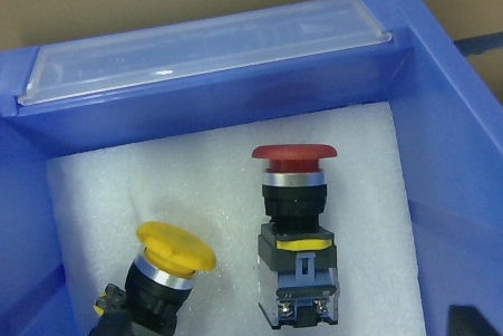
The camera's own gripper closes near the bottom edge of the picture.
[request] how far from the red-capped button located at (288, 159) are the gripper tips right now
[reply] 77 mm.
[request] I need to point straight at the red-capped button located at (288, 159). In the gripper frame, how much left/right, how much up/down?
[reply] Right by 6 mm, up by 41 mm.
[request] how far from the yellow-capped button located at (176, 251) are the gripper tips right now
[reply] 70 mm.
